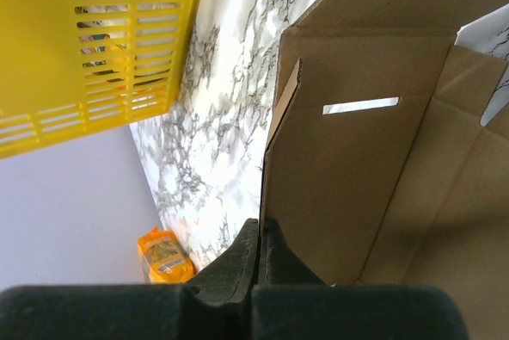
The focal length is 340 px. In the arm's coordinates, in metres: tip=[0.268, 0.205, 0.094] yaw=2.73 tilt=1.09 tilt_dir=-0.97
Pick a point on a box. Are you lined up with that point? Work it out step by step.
Box: at (401, 192)
Spot straight below the gripper: (312, 212)
Offset right in the picture ≈ 0.010 m
Offset up in the picture ≈ 0.001 m
Picture right, in the arm's axes = (cos(yaw), sin(yaw)) = (cos(2.73), sin(2.73)) = (-0.916, 0.400)
Picture up, in the arm's axes = (-sin(yaw), cos(yaw)) = (-0.400, -0.916)
Move = offset right · picture right + offset up · picture up = 0.010 · (-0.916, 0.400) + 0.001 · (-0.400, -0.916) = (-0.010, 0.003) m
Goal = tip + move = (0.268, 0.205) + (-0.010, 0.003) = (0.258, 0.208) m
Length of the move = √((-0.010)² + 0.003²) = 0.010 m
Lined up (within 0.02 m)? 0.010 < 0.02, so yes
